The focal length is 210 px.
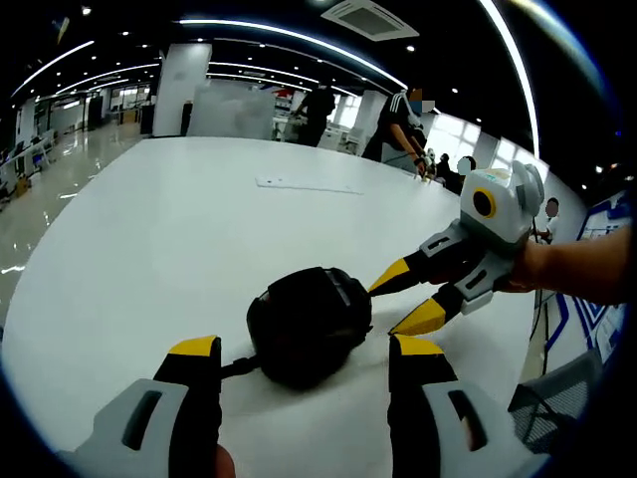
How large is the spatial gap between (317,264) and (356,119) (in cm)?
639.0

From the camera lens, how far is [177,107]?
114.44 inches

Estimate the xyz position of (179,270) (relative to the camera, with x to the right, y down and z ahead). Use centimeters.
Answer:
(-14.9, 3.1, 19.9)

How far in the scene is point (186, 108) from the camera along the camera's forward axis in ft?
9.90

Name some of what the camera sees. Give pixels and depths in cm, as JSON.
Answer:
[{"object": "case", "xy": [310, 323], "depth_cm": 11.0}]

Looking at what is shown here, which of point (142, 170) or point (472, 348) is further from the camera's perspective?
point (142, 170)

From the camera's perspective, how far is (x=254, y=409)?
114mm

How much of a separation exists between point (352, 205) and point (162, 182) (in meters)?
0.44

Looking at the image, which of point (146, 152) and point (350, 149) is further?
point (350, 149)

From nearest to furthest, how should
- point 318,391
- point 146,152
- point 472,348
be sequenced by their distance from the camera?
point 318,391 → point 472,348 → point 146,152

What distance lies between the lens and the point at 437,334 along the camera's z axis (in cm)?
21.6

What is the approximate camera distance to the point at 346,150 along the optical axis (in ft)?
15.92

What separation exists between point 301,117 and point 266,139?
182.1cm

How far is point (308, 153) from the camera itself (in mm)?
882

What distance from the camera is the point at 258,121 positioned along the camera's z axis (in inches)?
36.96

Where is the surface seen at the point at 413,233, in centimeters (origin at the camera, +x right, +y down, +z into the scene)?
(23.2, -2.1, 45.3)

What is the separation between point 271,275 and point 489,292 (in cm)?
22.8

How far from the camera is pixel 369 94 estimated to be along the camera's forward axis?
4917 mm
